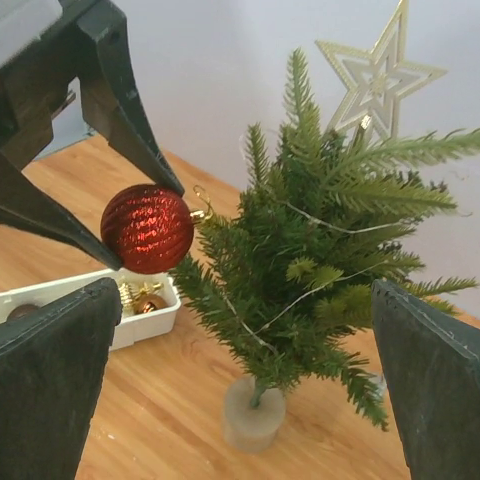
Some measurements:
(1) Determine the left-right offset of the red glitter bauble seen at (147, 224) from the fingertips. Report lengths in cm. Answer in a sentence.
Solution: Seen from the wrist camera, the red glitter bauble seen at (147, 224) is offset from the fingertips by 6.1 cm to the left.
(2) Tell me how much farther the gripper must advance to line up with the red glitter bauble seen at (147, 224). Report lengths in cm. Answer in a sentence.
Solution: The approach-axis offset between the TCP and the red glitter bauble seen at (147, 224) is 8.4 cm.
